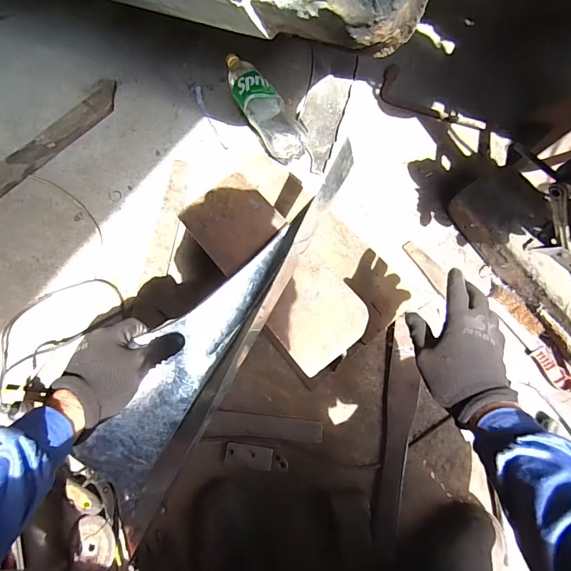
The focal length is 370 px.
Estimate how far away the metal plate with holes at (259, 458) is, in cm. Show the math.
Opposite edges: (224, 452), (288, 462)
Actual span ≈ 11.6 cm
Apparent span = √((288 - 224)² + (462 - 452)²) = 65 px
Distance from the camera = focal length · actual span / apparent span = 370 · 11.6 / 65 = 66.0 cm
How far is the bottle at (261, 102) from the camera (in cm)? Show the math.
Opposite edges: (226, 58), (300, 158)
Actual span ≈ 29.8 cm
Apparent span = √((300 - 226)² + (158 - 58)²) = 124 px
Distance from the camera = focal length · actual span / apparent span = 370 · 29.8 / 124 = 88.9 cm
